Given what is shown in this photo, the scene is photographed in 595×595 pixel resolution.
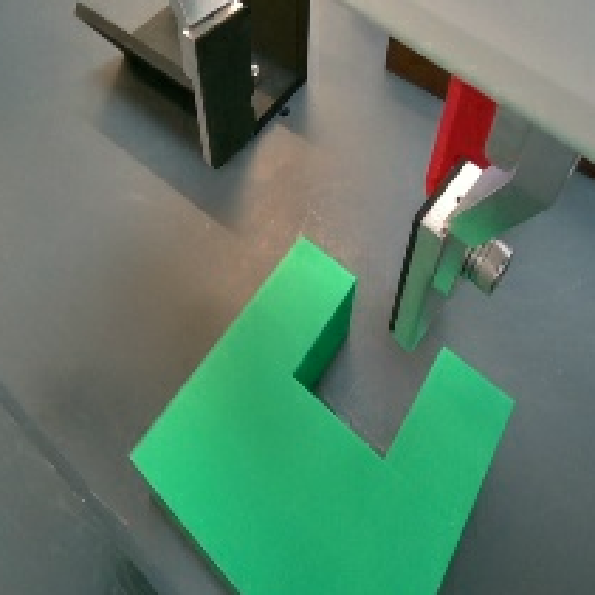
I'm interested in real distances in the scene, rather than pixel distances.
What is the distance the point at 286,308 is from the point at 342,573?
7.8cm

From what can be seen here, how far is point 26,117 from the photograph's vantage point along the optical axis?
28.2 cm

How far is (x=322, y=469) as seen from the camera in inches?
5.92

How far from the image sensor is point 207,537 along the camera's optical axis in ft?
0.457

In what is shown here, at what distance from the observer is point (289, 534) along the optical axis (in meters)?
0.140

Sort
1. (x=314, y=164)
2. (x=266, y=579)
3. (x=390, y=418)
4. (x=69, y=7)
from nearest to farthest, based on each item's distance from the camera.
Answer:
(x=266, y=579)
(x=390, y=418)
(x=314, y=164)
(x=69, y=7)

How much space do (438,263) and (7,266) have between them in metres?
0.219

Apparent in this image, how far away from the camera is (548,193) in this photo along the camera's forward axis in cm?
9.2

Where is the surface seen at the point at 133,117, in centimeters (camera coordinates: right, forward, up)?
(-10.6, 28.3, 8.7)

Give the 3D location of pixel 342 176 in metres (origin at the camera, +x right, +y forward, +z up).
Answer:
(0.026, 0.261, 0.053)

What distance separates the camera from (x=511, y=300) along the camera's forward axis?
0.221 m

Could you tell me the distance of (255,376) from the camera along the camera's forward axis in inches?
6.53

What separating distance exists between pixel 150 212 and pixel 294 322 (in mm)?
114

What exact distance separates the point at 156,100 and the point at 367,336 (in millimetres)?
188

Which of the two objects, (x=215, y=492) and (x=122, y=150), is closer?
(x=215, y=492)

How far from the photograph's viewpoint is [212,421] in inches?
6.20

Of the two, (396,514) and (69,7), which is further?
(69,7)

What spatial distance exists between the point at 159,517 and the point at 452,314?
0.494 ft

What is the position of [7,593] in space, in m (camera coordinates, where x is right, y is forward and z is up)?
(-0.088, 0.128, -0.067)

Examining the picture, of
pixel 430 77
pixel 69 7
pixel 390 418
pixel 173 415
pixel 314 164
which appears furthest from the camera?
pixel 69 7

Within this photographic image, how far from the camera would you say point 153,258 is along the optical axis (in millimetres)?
230

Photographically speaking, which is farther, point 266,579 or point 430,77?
point 430,77

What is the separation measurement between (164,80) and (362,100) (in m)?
0.135
